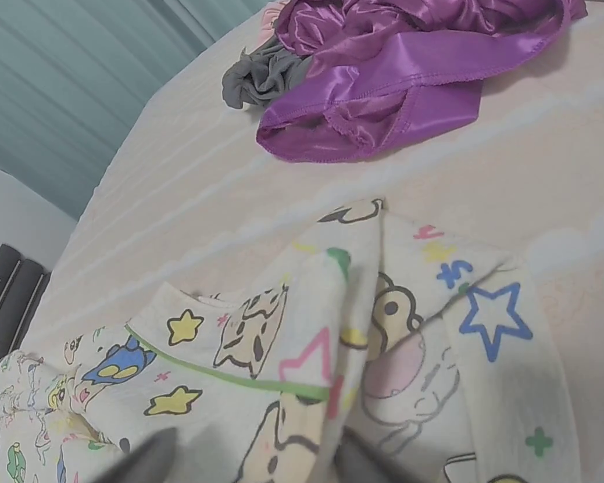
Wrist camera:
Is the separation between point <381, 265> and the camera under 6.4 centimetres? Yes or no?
no
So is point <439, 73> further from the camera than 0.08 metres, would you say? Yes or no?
yes
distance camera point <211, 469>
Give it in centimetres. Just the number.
7.5
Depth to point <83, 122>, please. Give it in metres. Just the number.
1.414
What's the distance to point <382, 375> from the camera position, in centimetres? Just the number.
10.4
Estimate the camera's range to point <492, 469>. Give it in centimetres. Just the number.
6.6
